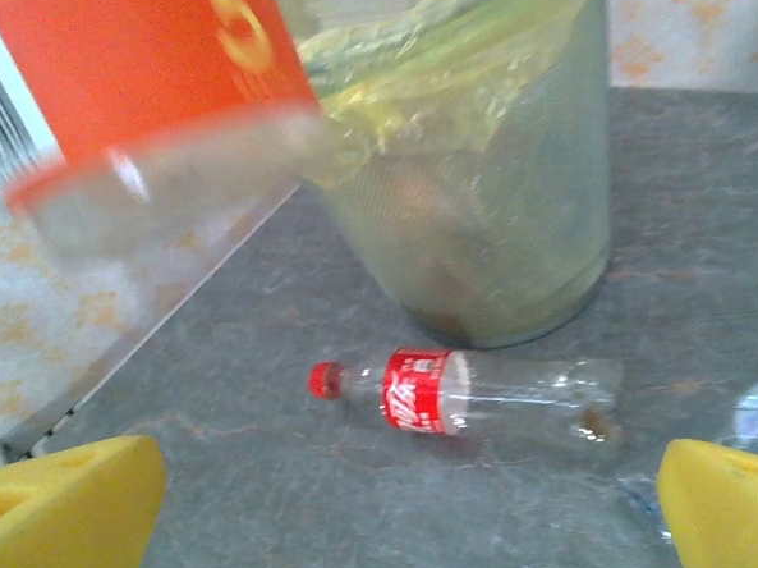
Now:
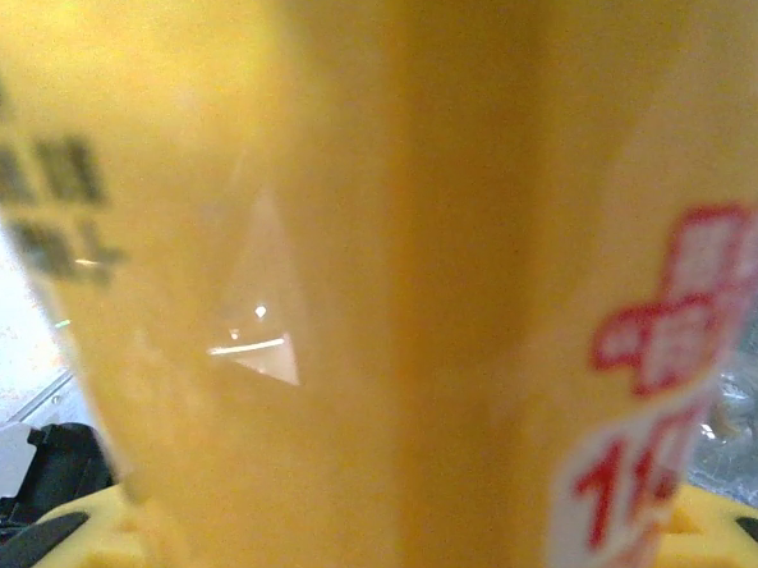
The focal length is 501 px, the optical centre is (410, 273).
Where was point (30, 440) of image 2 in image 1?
out of view
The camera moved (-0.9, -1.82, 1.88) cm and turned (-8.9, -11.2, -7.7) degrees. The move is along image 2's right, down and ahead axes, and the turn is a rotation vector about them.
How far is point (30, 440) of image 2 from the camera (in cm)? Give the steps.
Same point in image 1: out of view, so can't triangulate
Depth ≈ 35.0 cm
